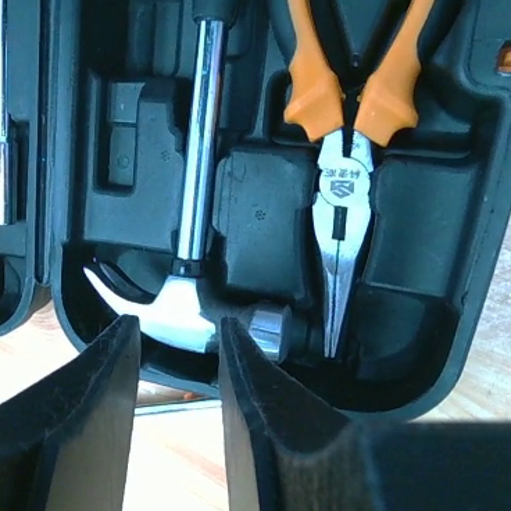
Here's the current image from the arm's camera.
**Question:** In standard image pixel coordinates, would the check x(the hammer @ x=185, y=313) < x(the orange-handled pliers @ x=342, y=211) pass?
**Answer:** Yes.

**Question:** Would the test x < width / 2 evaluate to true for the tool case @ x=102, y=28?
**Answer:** Yes.

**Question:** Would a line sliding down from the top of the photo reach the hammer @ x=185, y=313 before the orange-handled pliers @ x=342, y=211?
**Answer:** No.

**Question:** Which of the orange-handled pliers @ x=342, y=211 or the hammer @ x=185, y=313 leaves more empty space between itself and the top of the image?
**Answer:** The hammer.

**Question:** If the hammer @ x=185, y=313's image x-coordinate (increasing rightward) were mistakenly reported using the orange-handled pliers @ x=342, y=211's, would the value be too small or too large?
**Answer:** Too large.

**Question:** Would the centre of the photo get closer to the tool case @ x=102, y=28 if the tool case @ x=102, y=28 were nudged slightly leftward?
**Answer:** No.

